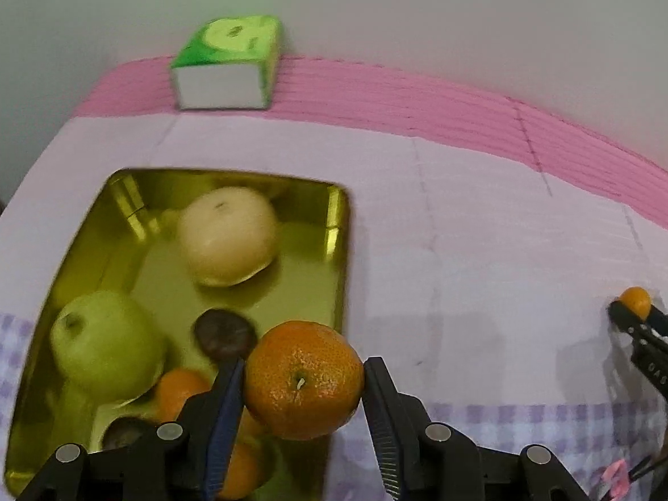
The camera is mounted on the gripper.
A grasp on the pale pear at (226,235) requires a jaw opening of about 6.5 cm.
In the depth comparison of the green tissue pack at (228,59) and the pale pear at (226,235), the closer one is the pale pear.
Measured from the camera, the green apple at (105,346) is 15.3 cm away.
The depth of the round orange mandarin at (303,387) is 10.1 cm.
